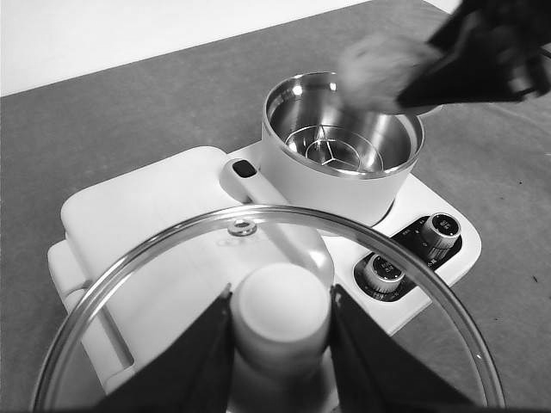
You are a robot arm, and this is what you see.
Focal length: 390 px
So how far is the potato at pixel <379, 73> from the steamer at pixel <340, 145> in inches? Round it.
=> 6 in
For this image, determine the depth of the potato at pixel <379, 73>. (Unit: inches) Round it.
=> 12 in
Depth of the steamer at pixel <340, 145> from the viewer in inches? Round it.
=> 17 in
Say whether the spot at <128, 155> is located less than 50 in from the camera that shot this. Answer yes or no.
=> yes
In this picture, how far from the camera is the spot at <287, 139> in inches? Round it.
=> 17 in
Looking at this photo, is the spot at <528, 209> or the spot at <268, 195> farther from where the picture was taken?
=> the spot at <528, 209>
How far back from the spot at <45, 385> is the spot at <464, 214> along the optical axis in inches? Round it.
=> 15 in
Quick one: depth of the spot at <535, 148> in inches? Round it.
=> 24 in
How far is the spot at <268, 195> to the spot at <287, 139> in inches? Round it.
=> 5 in
